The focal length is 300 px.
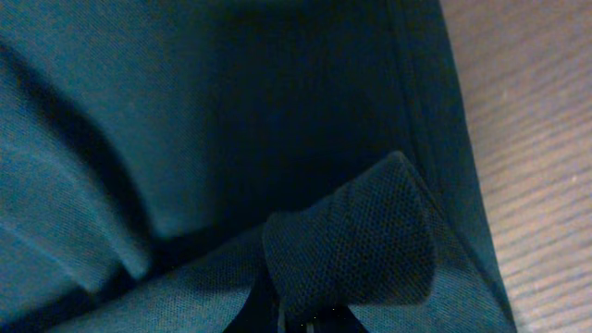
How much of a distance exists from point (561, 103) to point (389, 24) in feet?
0.210

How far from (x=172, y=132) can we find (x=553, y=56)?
0.436 feet

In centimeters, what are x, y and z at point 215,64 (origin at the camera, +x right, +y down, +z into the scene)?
(-2.7, -3.5, 10.4)

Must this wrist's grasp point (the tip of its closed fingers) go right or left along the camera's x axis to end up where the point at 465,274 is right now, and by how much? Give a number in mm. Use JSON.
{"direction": "right", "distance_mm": 60}

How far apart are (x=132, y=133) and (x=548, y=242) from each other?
6.20 inches

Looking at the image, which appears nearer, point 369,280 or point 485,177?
point 369,280

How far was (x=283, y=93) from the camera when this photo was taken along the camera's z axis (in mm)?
105

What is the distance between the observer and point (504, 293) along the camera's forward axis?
0.366 ft

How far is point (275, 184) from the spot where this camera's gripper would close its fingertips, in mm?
33

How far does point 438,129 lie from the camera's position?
102 mm

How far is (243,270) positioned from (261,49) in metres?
0.078

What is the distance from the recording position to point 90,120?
0.359 ft

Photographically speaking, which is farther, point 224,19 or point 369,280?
point 224,19

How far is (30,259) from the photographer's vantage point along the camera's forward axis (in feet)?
0.400

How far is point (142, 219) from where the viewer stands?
11.7cm

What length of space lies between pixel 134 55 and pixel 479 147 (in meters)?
0.125

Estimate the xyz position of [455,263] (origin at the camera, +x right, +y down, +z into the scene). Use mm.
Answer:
(56, 34, 103)

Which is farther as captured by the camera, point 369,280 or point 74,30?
point 74,30

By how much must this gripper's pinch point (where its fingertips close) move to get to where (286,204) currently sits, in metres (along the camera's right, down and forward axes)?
(-0.002, -0.020, 0.017)

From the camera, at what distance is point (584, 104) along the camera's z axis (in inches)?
3.92

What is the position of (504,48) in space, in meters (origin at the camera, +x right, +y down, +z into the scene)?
(0.070, -0.039, 0.099)

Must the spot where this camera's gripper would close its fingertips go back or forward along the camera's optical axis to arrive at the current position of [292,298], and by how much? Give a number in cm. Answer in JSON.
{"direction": "back", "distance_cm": 2.0}

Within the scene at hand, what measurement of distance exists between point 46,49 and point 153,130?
0.045 m

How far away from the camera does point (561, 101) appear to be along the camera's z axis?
3.94 inches

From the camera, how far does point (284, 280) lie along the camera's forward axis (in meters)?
0.078
